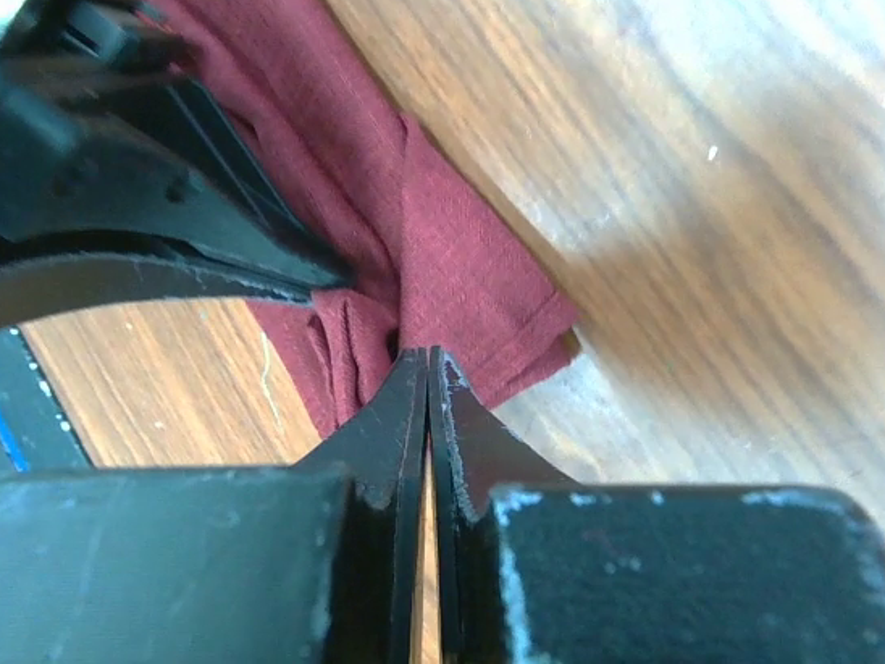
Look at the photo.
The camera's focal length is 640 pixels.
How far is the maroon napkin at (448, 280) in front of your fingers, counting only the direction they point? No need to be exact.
4 cm
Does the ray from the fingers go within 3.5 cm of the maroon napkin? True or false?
true
